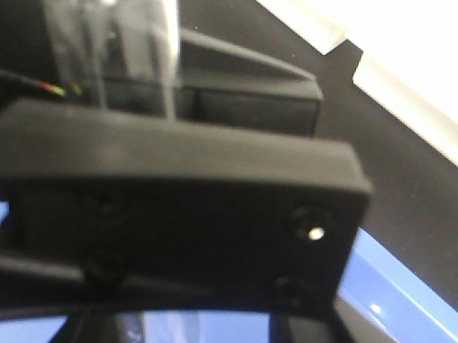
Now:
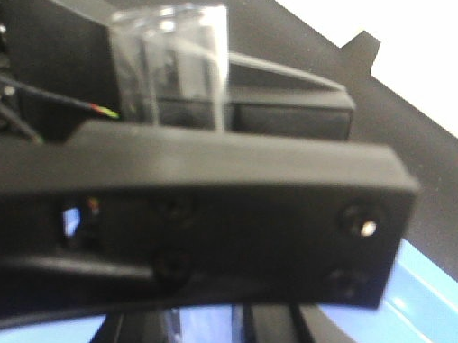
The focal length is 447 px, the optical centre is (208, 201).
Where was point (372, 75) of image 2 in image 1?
[354, 82]
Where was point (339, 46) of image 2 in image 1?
[323, 53]
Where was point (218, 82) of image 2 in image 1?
moved
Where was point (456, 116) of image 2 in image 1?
[433, 126]
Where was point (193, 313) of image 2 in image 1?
hidden
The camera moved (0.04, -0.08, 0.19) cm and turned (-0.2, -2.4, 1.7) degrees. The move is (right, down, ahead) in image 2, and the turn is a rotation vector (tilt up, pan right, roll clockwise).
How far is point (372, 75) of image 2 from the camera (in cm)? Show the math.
In image 1: (354, 82)
Lens distortion: small
With the camera's turn undone = (354, 82) rotated by (0.2, 2.4, -1.7) degrees = (371, 74)
Disparity in x = 371 − 372 = -1 px, too small to triangulate
Depth by eye ≈ 33.3 cm
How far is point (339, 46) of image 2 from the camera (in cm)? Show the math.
In image 1: (323, 53)
Lens distortion: small
With the camera's turn undone = (323, 53) rotated by (0.2, 2.4, -1.7) degrees = (339, 46)
Disparity in x = 339 − 339 = 0 px, too small to triangulate
Depth by eye ≈ 34.6 cm
